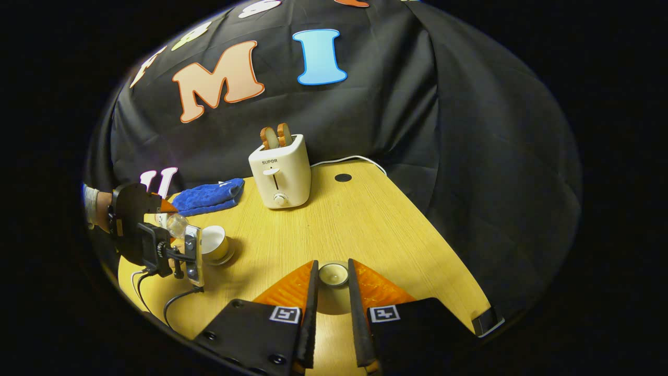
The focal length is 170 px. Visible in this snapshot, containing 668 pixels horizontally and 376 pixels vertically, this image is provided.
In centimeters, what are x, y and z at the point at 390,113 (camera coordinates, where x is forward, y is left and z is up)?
(52.3, -20.3, 32.7)

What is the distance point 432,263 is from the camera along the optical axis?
227 millimetres

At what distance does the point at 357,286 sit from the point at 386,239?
0.22 meters

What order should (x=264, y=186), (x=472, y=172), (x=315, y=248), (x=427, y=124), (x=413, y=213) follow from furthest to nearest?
(x=427, y=124)
(x=472, y=172)
(x=264, y=186)
(x=413, y=213)
(x=315, y=248)

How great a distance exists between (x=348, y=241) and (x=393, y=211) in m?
0.13

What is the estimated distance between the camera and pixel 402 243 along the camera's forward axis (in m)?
0.28

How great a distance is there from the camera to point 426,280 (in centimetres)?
20.1

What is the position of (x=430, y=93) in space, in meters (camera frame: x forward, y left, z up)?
(0.476, -0.380, 0.448)

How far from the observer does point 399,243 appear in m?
0.28

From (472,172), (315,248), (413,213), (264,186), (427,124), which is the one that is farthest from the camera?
(427,124)

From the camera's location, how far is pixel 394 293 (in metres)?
0.09

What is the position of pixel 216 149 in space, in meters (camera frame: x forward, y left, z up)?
(0.566, 0.504, 0.210)

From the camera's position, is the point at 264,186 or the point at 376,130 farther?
the point at 376,130

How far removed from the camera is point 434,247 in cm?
25.3

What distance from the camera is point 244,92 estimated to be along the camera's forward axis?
0.45 metres

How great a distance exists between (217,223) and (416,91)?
84.0 centimetres

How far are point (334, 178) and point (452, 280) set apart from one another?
1.533ft

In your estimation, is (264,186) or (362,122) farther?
(362,122)

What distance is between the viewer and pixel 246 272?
9.89 inches

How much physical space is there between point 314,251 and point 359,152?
45.2 centimetres

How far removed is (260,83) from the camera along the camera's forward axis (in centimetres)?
43.9

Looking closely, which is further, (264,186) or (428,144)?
(428,144)

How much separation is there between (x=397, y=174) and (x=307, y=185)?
415 mm
